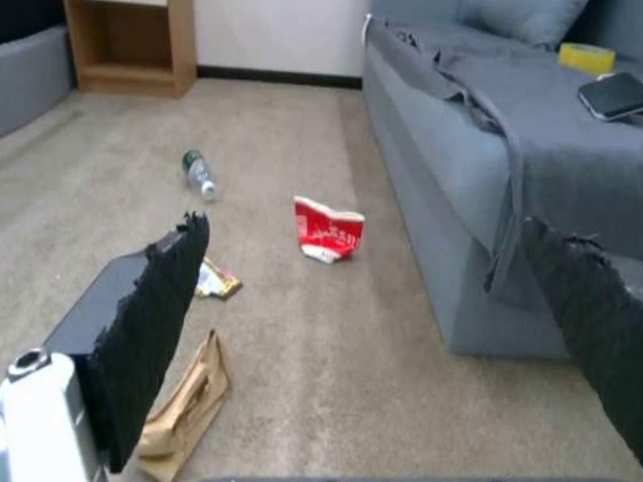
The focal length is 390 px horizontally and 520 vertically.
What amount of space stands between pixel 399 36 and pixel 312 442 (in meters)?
0.891

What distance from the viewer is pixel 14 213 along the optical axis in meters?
0.898

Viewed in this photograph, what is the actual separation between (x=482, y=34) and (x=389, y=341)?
3.318 feet

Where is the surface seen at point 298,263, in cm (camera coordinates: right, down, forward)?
(-4.8, 3.5, 82.5)

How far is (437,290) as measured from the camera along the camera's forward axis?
703mm

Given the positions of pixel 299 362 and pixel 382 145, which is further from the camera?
pixel 382 145

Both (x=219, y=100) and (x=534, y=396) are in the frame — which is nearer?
(x=534, y=396)

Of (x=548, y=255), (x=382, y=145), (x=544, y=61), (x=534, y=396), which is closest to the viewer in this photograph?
(x=548, y=255)

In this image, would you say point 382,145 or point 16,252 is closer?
point 16,252

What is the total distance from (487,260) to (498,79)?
0.961 feet

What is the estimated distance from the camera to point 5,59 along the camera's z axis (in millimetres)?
1196

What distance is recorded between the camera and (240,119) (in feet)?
4.860

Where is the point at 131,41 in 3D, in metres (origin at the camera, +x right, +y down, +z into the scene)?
(-0.877, -0.693, 1.780)

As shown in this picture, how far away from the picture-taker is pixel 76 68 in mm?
1565

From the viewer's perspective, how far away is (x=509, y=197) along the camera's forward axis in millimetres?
477

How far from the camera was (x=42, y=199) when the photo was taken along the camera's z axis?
952mm

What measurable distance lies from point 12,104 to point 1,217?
1.669 ft

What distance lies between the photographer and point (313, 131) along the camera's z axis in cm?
143.5

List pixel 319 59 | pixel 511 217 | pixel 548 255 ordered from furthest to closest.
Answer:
pixel 319 59 → pixel 511 217 → pixel 548 255

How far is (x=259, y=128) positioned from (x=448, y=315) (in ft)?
3.233

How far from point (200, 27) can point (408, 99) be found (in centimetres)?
132.4

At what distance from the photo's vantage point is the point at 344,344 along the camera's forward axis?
0.661m

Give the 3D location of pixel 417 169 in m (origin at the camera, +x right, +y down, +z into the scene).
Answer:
(0.215, -0.120, 0.844)
